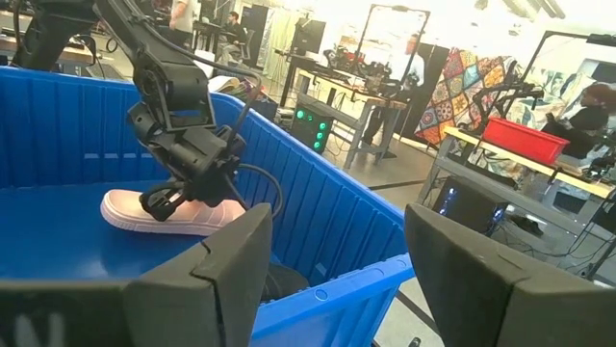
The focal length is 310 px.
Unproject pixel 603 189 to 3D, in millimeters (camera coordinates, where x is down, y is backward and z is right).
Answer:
(127, -2155, 2077)

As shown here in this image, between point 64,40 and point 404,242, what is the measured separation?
0.594 meters

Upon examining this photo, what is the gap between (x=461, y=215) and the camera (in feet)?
8.679

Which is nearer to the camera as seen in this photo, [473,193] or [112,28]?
[112,28]

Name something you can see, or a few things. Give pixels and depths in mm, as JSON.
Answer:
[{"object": "pale slide", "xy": [197, 217], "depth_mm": 530}]

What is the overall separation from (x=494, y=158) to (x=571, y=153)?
58.1 centimetres

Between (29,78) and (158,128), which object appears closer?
(158,128)

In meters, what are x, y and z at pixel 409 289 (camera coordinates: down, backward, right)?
(0.742, -1.944, 0.645)

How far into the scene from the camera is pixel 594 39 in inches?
115.17

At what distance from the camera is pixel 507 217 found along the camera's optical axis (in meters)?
2.702

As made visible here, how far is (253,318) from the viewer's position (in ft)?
0.302

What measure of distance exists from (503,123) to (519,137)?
16.8 cm

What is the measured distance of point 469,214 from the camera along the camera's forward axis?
8.501 feet

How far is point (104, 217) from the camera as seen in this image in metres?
0.473

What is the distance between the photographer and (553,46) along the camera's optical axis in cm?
322.6

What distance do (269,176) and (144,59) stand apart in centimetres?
25.2

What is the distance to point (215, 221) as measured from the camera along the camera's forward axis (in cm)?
55.1

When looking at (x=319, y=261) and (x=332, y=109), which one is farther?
(x=332, y=109)
